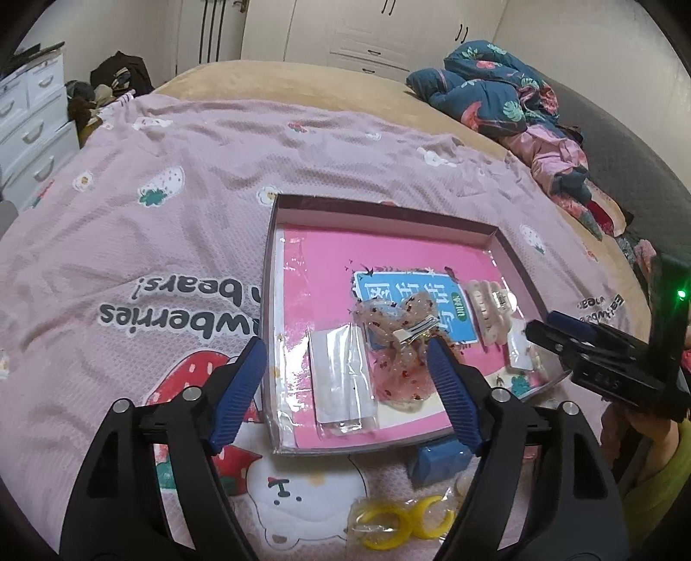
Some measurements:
> Can you see whether the point at (502, 116) or the small white earring card at (520, 356) is farther from the camera?
point at (502, 116)
> Depth to the sheer red-dotted bow clip at (400, 340), please. Use mm.
186
> How far from the camera would you say the point at (334, 260) is, in mm?
263
> Report the depth value at the point at (142, 414). Use mm.
61
> please estimate depth for the point at (166, 379)
Use mm.
150
> Please identify which of the point at (349, 375) and the point at (536, 430) is nearest the camera.
point at (536, 430)
